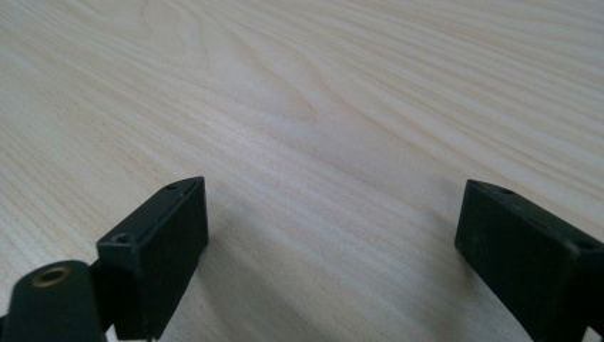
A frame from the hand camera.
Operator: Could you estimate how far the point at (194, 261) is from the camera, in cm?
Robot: about 8.7 centimetres
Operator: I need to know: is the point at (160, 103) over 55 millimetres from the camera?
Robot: yes
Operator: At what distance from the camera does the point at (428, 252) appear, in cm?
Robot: about 10.1 centimetres
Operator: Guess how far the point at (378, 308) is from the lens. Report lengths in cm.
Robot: about 9.3 centimetres
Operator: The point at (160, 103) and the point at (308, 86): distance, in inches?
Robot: about 2.5 inches
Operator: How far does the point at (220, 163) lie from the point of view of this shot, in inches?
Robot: about 4.6 inches
